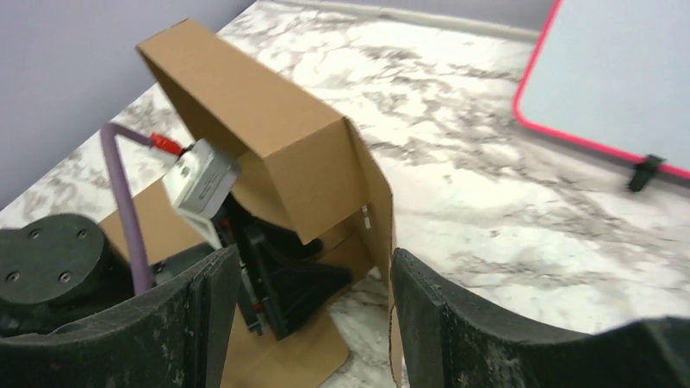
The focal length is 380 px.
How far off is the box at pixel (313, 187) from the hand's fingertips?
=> 8.2 cm from the fingertips.
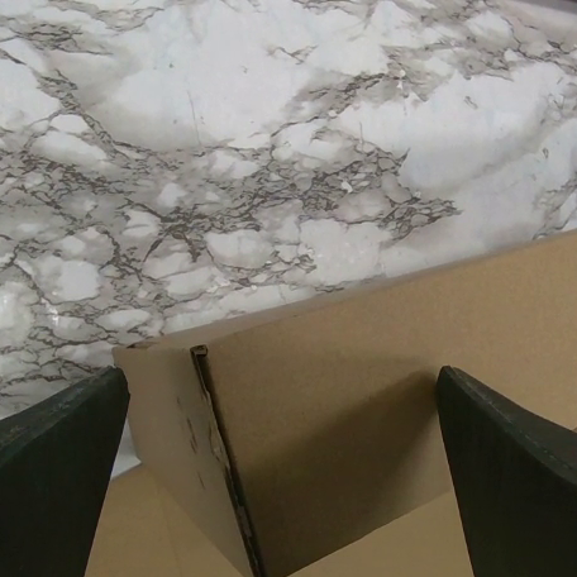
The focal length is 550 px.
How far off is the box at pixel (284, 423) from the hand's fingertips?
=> 2.2 cm from the fingertips.
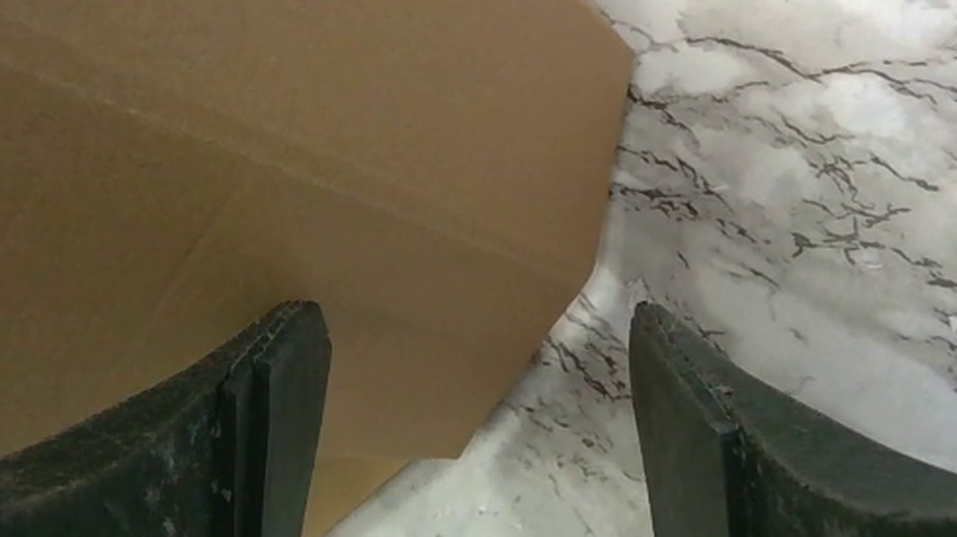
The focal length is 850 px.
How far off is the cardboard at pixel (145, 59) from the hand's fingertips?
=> 6.9 cm from the fingertips.
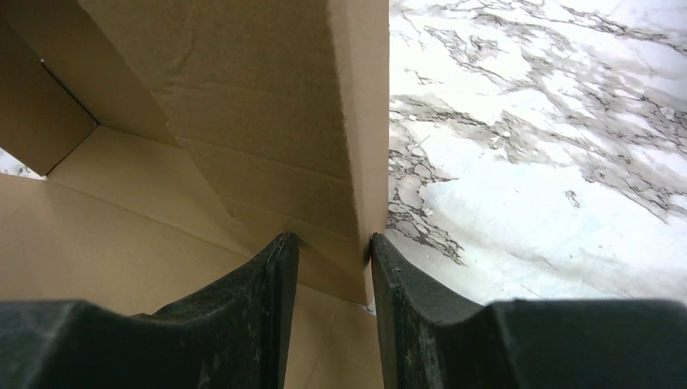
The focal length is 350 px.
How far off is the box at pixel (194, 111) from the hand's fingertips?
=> 7.5 cm from the fingertips.
